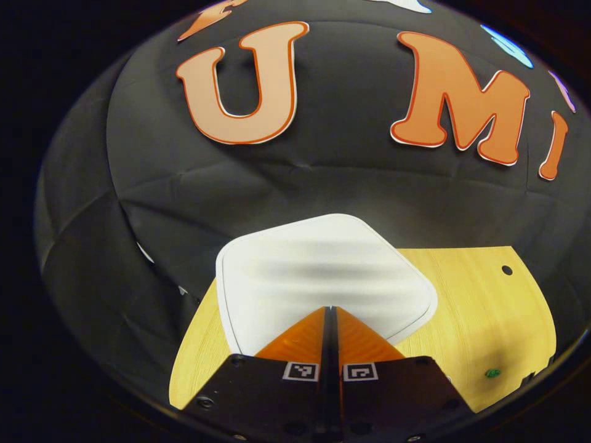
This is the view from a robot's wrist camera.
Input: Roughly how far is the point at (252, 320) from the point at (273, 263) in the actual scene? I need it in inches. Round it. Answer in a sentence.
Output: The distance from the point at (252, 320) to the point at (273, 263) is 4 inches.
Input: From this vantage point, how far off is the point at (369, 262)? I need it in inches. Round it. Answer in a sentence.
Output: Seen from the camera, the point at (369, 262) lies at a depth of 9 inches.
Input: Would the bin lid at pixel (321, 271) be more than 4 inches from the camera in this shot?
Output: yes
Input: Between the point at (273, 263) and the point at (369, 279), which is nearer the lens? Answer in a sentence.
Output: Comparing the point at (369, 279) and the point at (273, 263), the smaller distance from the camera belongs to the point at (369, 279).
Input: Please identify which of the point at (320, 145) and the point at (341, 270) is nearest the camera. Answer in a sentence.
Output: Of the two, the point at (320, 145) and the point at (341, 270), the one nearest the camera is the point at (341, 270).
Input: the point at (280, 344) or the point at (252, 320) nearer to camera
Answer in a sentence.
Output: From the camera's viewpoint, the closer of the point at (280, 344) and the point at (252, 320) is the point at (280, 344).
